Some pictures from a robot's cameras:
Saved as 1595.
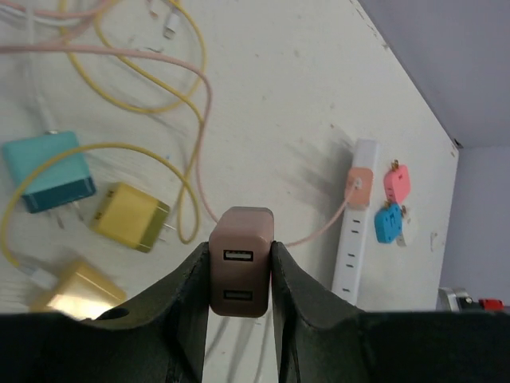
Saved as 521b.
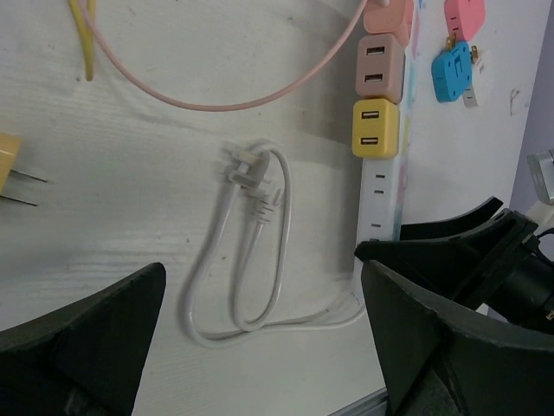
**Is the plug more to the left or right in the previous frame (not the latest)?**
Left

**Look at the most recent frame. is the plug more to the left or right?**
Right

